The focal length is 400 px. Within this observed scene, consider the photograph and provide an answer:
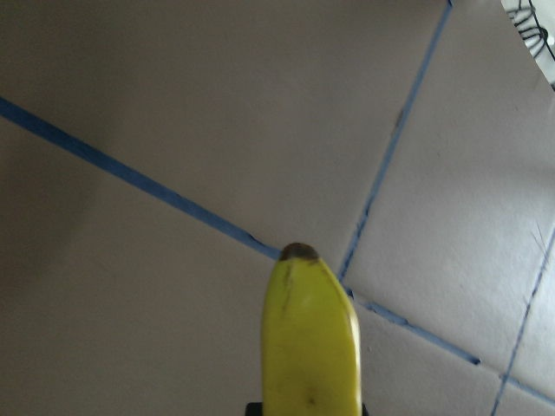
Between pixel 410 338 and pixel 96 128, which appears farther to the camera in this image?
pixel 410 338

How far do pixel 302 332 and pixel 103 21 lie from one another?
244 mm

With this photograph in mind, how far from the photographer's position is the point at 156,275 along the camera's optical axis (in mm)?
300

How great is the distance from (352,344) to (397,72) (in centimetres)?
35.5

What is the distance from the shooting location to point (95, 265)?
27.6 centimetres

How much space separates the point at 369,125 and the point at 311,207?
4.13 inches

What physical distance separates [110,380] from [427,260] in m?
0.354

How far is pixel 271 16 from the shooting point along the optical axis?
0.327m

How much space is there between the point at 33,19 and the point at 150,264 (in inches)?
6.81

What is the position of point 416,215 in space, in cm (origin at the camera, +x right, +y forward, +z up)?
(15.6, 45.4, -0.6)

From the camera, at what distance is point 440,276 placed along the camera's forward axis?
19.37 inches

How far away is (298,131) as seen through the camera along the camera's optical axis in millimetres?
355

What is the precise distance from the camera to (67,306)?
26.9cm

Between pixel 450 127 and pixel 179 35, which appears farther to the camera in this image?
pixel 450 127

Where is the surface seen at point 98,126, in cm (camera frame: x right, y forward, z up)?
(-11.9, 26.7, 5.6)

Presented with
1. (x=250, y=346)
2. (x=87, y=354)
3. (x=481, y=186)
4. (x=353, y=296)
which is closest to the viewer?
(x=87, y=354)

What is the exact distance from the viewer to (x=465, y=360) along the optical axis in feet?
1.780

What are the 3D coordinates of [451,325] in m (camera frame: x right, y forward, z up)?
(0.222, 0.516, -0.148)

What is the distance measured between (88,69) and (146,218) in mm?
106

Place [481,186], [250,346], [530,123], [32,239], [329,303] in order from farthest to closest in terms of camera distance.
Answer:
[530,123]
[481,186]
[250,346]
[32,239]
[329,303]

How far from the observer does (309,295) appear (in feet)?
0.413

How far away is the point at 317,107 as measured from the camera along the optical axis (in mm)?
363

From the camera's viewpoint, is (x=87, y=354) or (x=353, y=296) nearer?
(x=87, y=354)
